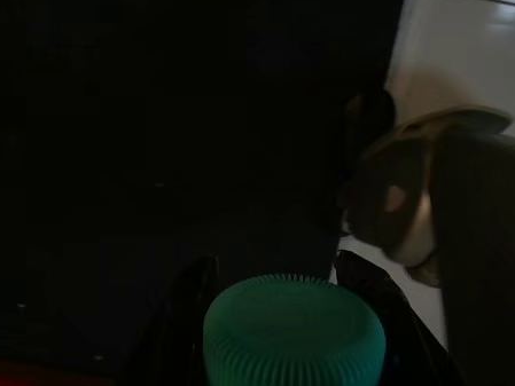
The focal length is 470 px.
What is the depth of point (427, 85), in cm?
60.8
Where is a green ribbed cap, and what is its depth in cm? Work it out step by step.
Pixel: (294, 345)
Edge pixels: (205, 368), (381, 368)
Apparent size = 381 - 205 = 176 px
True size ≈ 2.6 cm
Distance from the camera = focal length · true size / apparent size = 470 · 2.6 / 176 = 6.9 cm
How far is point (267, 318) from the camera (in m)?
0.073
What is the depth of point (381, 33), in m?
0.587
